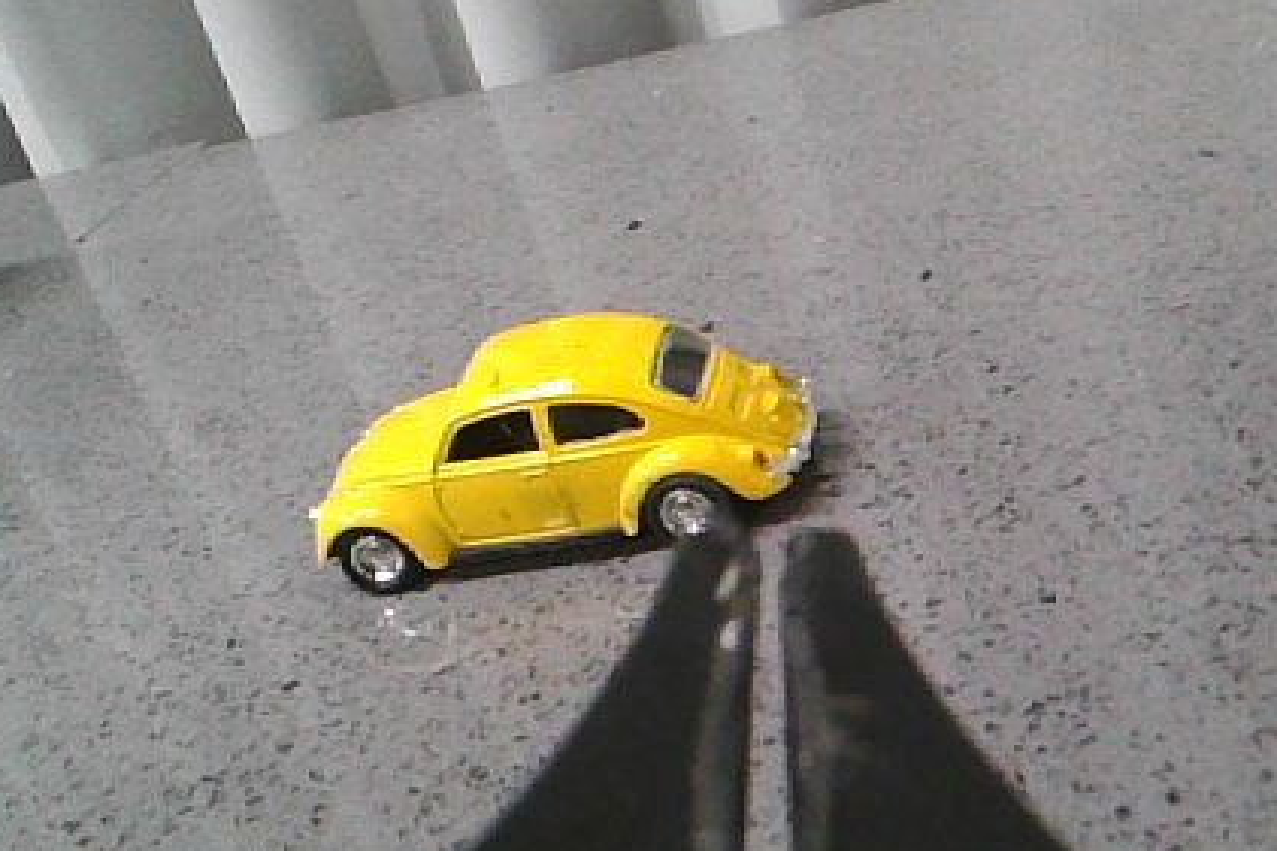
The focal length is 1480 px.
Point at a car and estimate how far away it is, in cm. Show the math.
Position in the image: (609, 419)
Endpoints: (337, 480), (810, 391)
Span in pixels = √((810 - 337)² + (480 - 391)²) = 481 px
Actual span ≈ 10.1 cm
Depth = focal length · actual span / span in pixels = 1480 · 10.1 / 481 = 31.1 cm
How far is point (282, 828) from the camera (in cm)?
25.4
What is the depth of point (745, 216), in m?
0.457
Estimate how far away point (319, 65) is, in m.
0.701
